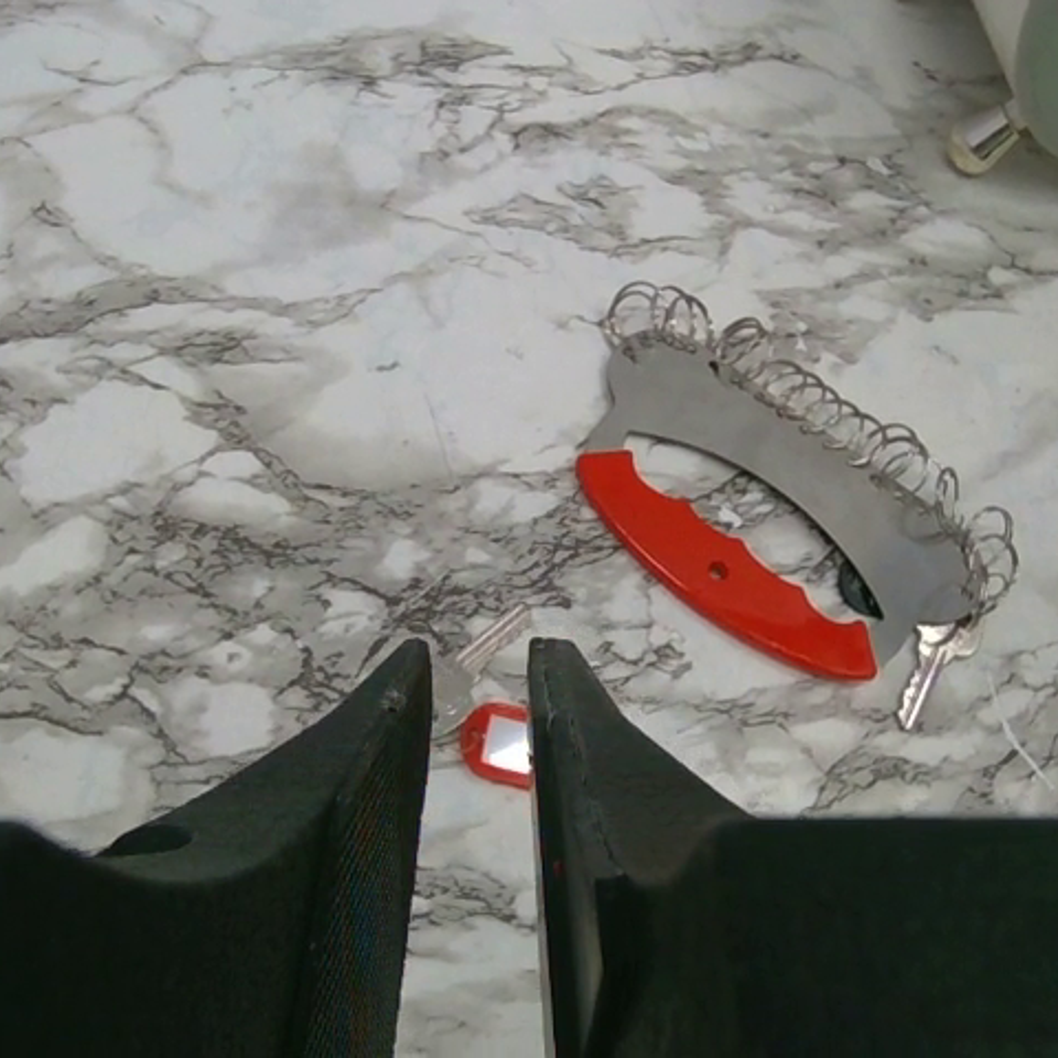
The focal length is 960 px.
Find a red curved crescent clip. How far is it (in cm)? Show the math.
Position in the image: (702, 563)
Edge pixels: (578, 468), (860, 679)
Span in the image = √((860 − 578)² + (679 − 468)²) = 352 px
True span ≈ 11.2 cm
Depth = focal length × true span ÷ span in the image = 960 × 11.2 ÷ 352 = 30.5 cm
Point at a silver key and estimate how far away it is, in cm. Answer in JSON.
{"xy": [942, 640], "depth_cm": 31.6}
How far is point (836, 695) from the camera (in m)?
0.303
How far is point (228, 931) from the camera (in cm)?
4.7
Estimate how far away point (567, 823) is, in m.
0.081
